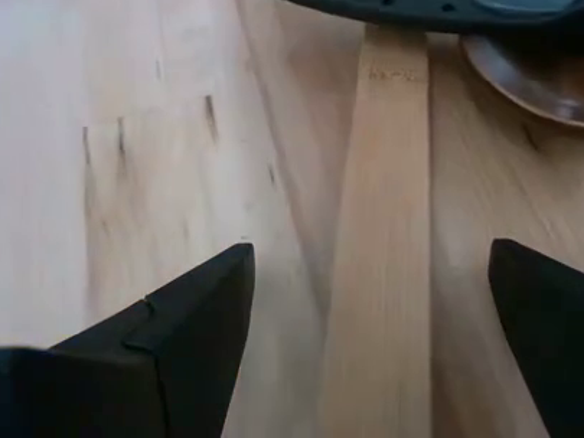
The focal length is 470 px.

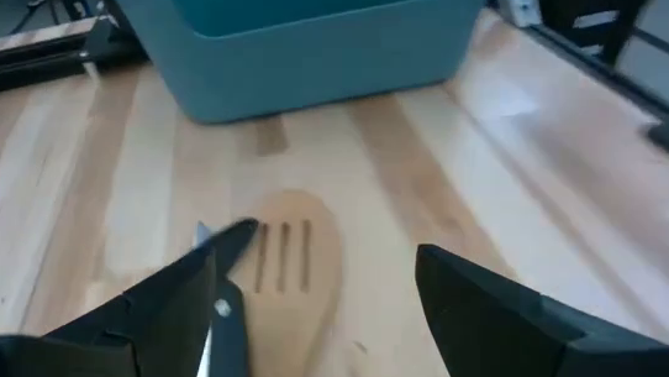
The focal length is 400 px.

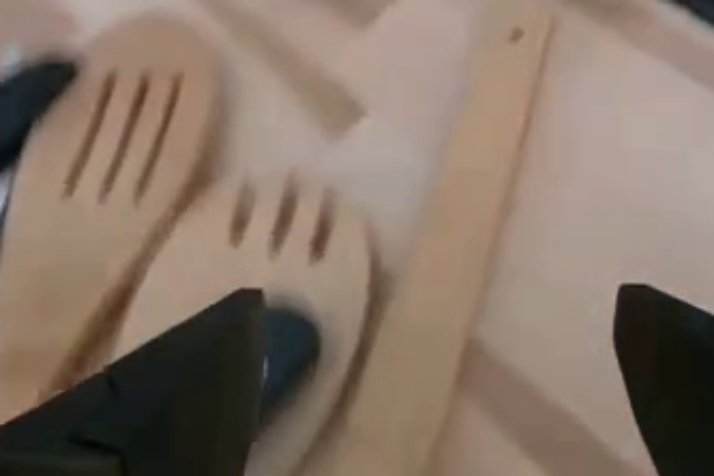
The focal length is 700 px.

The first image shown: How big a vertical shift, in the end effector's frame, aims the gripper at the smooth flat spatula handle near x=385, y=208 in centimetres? up 0.9cm
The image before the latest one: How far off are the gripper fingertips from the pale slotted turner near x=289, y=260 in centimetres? 11.5cm
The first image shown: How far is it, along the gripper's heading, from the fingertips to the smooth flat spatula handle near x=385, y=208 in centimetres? 1.2cm
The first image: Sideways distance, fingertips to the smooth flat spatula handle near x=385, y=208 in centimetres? right 0.2cm
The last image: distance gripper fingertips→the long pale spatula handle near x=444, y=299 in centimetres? 8.3cm
